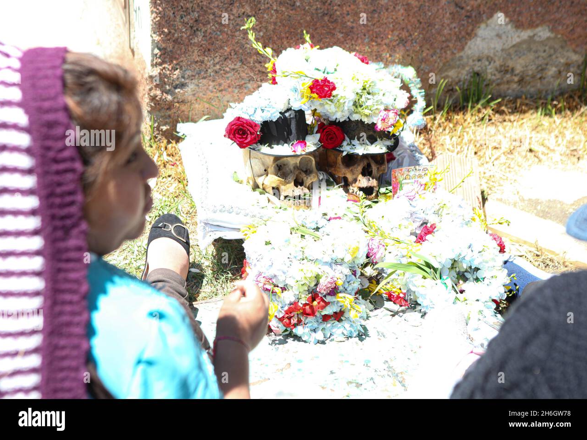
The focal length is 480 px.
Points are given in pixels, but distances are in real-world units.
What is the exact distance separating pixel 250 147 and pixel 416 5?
1.71m

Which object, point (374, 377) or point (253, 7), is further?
point (253, 7)

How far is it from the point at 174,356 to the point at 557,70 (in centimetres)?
390

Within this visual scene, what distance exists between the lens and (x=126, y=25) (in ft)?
10.1

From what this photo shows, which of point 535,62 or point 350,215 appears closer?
point 350,215

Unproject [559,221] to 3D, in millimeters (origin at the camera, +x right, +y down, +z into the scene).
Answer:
(1638, 7, 2953)

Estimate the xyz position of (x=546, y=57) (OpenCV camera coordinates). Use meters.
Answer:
(1.93, -1.24, 3.66)

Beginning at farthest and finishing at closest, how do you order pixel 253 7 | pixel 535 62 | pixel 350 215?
pixel 535 62
pixel 253 7
pixel 350 215

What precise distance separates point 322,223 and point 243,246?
42cm

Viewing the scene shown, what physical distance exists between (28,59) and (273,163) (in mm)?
1740

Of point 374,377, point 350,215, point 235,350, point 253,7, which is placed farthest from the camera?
point 253,7

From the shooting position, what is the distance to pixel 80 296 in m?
0.81

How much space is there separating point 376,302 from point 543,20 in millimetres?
2621

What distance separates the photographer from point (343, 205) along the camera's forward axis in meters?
2.40

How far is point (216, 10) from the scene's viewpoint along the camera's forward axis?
2.91 meters

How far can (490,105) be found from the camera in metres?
3.65

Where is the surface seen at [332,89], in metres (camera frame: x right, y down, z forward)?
(0.19, -0.63, 2.32)

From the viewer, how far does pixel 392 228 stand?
90.8 inches

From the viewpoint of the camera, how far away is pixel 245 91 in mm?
3173

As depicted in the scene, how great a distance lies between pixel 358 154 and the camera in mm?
2528

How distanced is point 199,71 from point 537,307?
270 centimetres

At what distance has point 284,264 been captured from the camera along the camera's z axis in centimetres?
202

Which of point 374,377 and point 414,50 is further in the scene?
point 414,50
